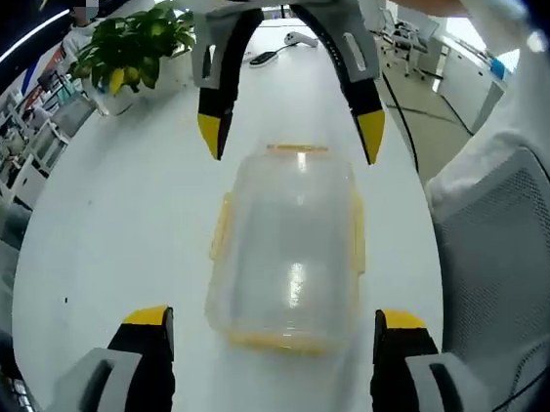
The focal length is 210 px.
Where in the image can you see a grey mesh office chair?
[514, 237]

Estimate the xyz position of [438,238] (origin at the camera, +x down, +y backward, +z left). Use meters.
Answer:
(0.041, -0.212, -0.220)

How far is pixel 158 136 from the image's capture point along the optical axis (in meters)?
0.382

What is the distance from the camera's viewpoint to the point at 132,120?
467 millimetres

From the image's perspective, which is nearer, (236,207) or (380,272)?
(380,272)

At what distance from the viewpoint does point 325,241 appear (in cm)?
22.3

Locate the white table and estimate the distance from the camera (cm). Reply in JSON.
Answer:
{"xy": [123, 227], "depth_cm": 27.1}

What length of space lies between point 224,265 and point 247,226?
5.3 cm

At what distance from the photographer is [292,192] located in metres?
0.261

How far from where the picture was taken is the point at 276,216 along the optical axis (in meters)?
0.247

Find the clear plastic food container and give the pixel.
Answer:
(284,247)

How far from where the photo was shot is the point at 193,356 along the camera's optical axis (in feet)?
0.559

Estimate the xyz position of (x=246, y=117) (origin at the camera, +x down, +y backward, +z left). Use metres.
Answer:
(-0.165, -0.359, 0.053)

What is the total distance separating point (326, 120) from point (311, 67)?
259 mm

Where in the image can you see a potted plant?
(133,47)

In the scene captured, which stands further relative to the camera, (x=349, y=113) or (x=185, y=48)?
(x=185, y=48)

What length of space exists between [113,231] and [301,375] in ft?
1.136

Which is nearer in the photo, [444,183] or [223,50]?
[223,50]

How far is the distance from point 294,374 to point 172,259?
0.648 feet

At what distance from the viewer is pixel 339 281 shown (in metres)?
0.199

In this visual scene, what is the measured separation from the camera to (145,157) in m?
0.352
